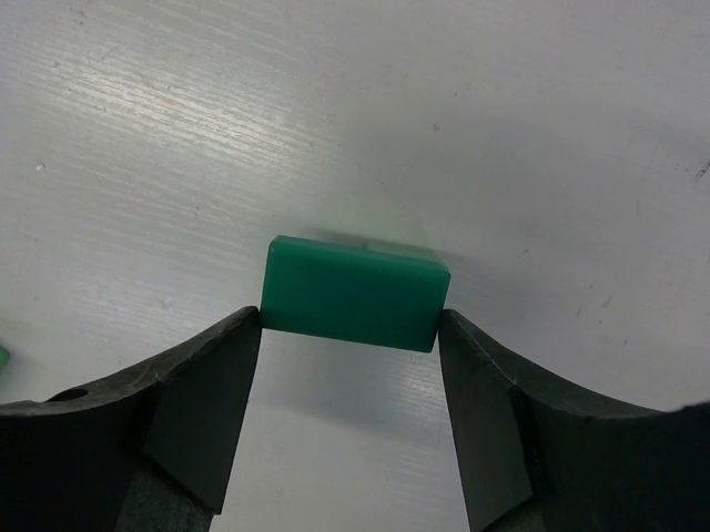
The surface at (90, 64) — depth? A rough figure will do. Say it as you would aloud.
Answer: one hundred sixty-two millimetres
The surface at (434, 474) — depth? A rough figure will do. Say it as you would aloud.
Answer: two hundred fourteen millimetres
The surface at (117, 176) — depth? A rough figure will do. Say it as you would aloud.
Answer: one hundred seventy-two millimetres
The surface at (272, 90) — depth? A rough figure will do. Say it as you would aloud.
Answer: one hundred sixty-seven millimetres
